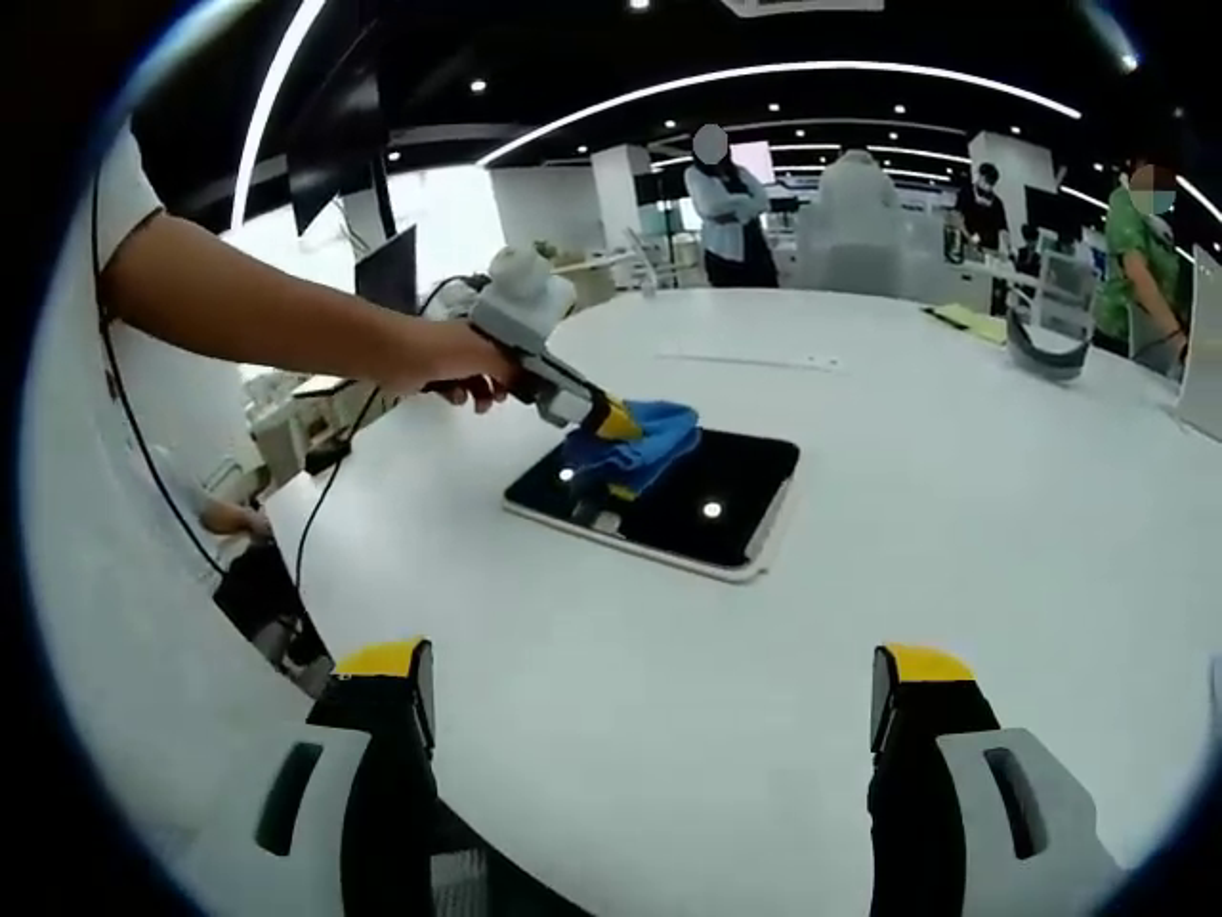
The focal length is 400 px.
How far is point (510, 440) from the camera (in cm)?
45.2
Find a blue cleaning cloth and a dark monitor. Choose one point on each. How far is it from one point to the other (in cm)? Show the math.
Blue cleaning cloth: at (617, 463), depth ≈ 33.4 cm
Dark monitor: at (388, 268), depth ≈ 71.8 cm
Offset in the image plane ≈ 72.4 cm
Depth offset = 71.8 − 33.4 = 38.4 cm
Distance = √(offset in the image plane² + depth offset²) = √(72.4² + 38.4²) = 82.0 cm
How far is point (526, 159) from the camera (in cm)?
454.5
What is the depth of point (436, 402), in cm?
64.9
